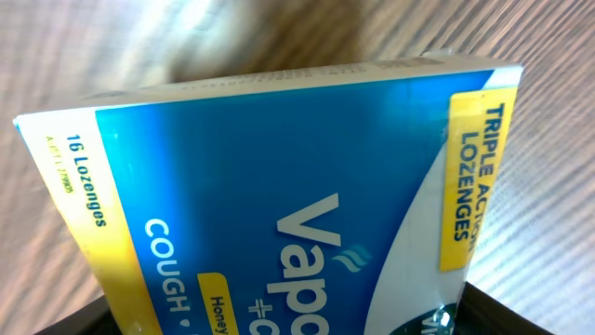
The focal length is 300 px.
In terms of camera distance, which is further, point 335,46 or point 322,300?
point 335,46

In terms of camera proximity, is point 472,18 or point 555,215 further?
point 555,215

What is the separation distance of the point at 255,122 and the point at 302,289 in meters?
0.035

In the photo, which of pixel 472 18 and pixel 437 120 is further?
pixel 472 18

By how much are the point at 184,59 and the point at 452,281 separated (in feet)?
0.308

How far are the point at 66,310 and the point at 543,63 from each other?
8.69 inches

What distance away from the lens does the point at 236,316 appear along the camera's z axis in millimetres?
63

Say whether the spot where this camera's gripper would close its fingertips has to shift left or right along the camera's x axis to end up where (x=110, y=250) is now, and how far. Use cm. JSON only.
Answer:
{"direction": "left", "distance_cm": 3.5}

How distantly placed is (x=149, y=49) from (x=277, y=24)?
0.040m

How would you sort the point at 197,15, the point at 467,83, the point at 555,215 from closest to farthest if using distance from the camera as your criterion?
1. the point at 467,83
2. the point at 197,15
3. the point at 555,215

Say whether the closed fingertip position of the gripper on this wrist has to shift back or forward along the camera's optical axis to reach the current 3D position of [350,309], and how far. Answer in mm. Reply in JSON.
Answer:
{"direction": "back", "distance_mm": 31}

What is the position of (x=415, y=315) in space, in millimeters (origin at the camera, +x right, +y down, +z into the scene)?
(26, 32, 65)

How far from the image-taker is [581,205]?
0.412 feet

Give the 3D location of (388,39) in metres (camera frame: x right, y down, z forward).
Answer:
(0.029, -0.039, 0.093)

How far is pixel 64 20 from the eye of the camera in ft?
0.288

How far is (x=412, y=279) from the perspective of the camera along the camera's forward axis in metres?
0.061

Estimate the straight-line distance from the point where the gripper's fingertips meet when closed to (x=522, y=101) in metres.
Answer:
0.099

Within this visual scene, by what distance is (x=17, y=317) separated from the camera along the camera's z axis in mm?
143

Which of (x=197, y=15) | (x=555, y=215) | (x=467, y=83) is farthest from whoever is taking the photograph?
(x=555, y=215)

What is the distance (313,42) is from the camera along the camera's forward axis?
9.3 cm

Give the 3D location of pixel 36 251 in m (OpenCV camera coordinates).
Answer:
(-0.109, 0.036, 0.126)

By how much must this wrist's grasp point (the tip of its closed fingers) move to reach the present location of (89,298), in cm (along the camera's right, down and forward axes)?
(-9.5, 2.6, 4.4)

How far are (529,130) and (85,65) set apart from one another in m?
0.153

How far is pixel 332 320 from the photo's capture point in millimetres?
64

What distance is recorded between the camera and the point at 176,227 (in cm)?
5.5

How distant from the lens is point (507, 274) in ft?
0.466

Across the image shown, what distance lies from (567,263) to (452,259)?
12.9 cm
